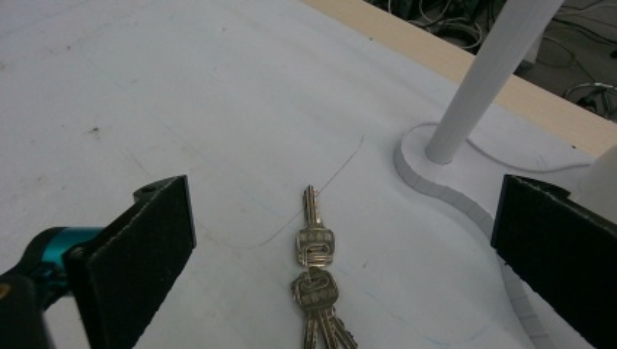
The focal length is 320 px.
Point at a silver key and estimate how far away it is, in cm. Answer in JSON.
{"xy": [316, 236], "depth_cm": 20.2}
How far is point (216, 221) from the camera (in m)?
0.210
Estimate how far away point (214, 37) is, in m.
0.311
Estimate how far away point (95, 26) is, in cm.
31.5
